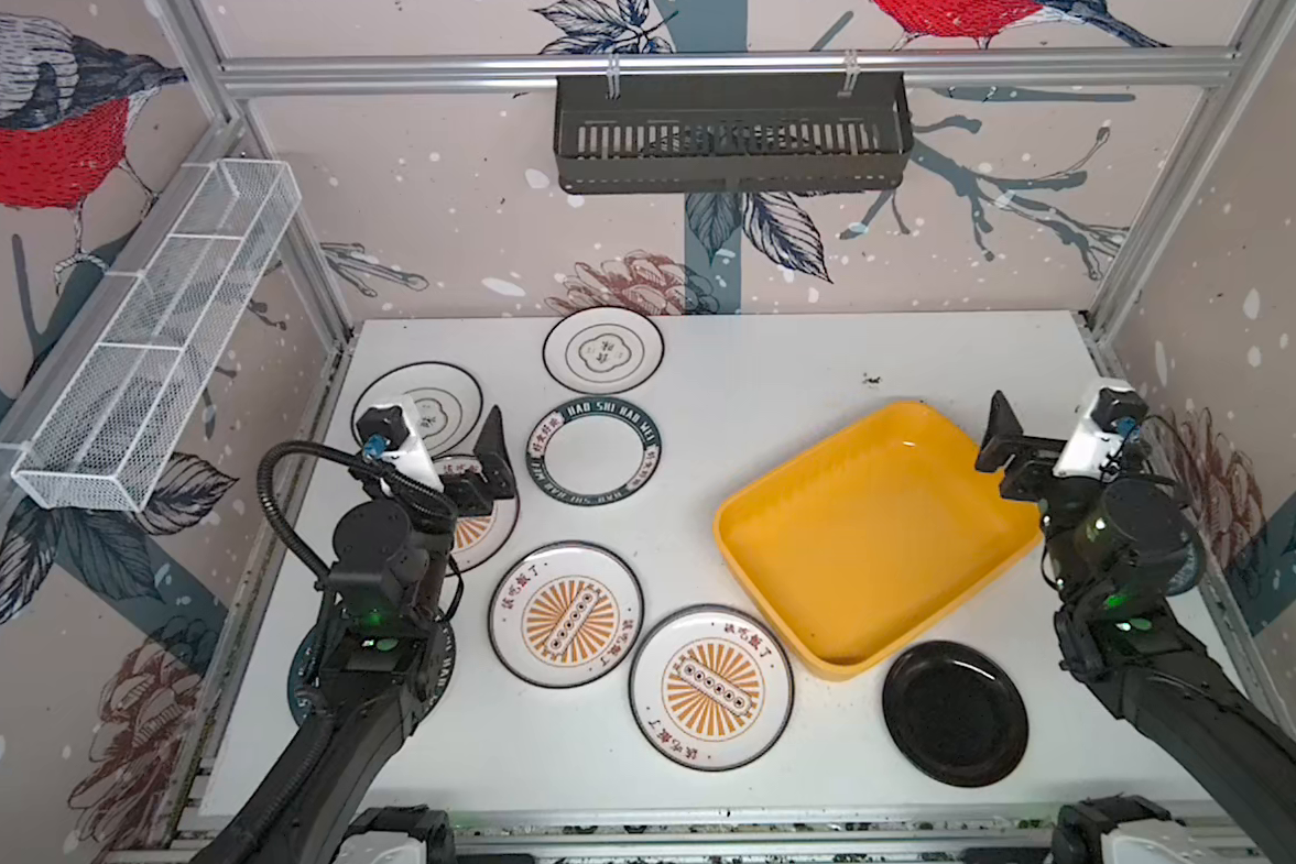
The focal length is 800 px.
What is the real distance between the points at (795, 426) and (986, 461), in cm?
37.7
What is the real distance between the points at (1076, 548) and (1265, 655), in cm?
50.6
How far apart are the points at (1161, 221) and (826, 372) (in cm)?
49.8
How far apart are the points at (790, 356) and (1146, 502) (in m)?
0.638
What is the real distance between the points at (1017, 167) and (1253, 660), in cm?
67.0
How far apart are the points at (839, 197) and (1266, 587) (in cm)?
70.3
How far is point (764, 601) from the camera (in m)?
0.867
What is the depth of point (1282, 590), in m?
0.905
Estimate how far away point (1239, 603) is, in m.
0.976
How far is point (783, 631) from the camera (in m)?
0.842
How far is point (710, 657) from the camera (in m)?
0.892
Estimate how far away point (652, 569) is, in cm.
96.3
